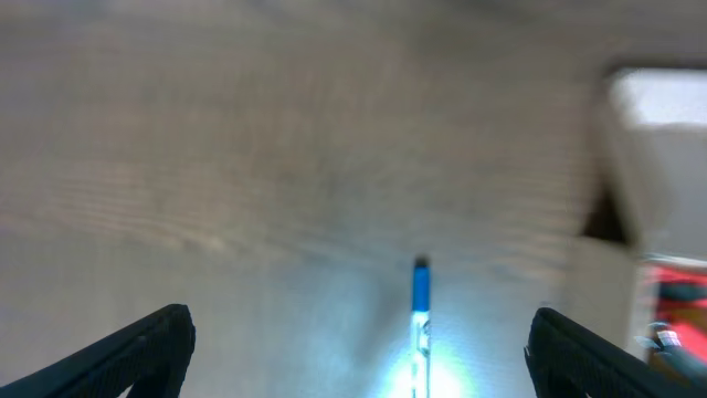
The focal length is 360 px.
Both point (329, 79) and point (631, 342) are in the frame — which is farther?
point (329, 79)

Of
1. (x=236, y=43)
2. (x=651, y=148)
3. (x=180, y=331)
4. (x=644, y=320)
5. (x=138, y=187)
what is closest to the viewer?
(x=180, y=331)

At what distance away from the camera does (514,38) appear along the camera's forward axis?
0.974 feet

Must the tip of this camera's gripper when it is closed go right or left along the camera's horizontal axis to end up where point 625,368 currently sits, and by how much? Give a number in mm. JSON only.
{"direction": "right", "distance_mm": 50}

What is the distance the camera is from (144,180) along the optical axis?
386 mm

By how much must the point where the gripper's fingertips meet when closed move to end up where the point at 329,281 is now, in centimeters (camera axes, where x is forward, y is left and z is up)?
(24.9, 2.4, -4.5)

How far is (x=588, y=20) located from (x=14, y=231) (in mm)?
643

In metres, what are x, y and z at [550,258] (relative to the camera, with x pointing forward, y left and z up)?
(0.299, -0.163, -0.049)

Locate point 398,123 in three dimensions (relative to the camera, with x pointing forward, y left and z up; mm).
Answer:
(322, -38, 68)

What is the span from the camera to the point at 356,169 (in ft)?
1.092

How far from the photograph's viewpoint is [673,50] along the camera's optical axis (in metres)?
0.272

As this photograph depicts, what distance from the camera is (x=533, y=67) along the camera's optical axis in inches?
11.61

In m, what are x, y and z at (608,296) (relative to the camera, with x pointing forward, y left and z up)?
(0.227, -0.161, -0.062)

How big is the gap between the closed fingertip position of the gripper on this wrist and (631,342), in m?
0.194

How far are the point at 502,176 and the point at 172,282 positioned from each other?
349mm

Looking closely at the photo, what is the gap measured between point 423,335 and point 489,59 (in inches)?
9.74

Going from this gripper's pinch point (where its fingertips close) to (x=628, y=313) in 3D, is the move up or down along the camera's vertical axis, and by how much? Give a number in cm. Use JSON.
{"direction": "down", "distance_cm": 3.1}

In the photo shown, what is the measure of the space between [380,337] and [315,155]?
0.182 m

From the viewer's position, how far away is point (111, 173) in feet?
1.295

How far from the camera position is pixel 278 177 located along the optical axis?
1.149 ft

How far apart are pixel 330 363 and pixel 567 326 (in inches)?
12.07

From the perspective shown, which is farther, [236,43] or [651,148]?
[236,43]

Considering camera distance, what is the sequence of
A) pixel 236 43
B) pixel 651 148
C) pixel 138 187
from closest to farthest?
pixel 651 148 < pixel 236 43 < pixel 138 187

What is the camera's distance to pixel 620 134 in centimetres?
28.3

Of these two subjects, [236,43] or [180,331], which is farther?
[236,43]

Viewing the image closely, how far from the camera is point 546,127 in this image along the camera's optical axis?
11.62 inches

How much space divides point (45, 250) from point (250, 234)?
0.270 m
